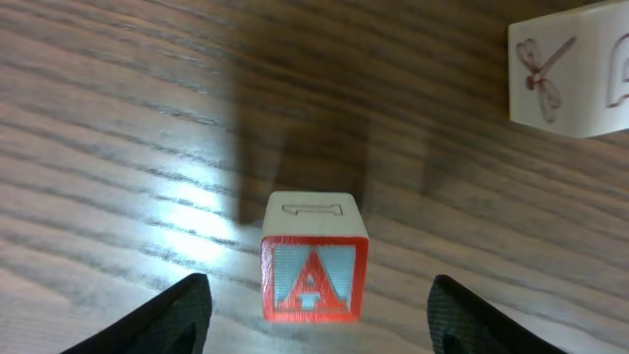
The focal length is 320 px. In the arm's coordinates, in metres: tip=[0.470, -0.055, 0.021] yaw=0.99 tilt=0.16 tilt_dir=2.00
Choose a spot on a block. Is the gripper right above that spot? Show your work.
Block: pixel (315, 239)
Spot straight below the gripper: (313, 290)
Gap right in the image ≈ 0.000 m
Gap up in the image ≈ 0.019 m
Image right, in the arm's axes = (cos(yaw), sin(yaw)) = (cos(0.99), sin(0.99)) = (0.549, 0.836)
Image up, in the arm's axes = (-sin(yaw), cos(yaw)) = (-0.836, 0.549)
Move = gap right * image right + gap up * image up = 0.000 * (0.549, 0.836) + 0.019 * (-0.836, 0.549) = (-0.016, 0.010) m
Goal = tip + move = (0.470, -0.055) + (-0.016, 0.010) = (0.454, -0.045) m
Distance to move = sqrt((-0.016)^2 + 0.010^2) = 0.019 m
Lined up (within 0.02 m)? 0.019 < 0.02, so yes
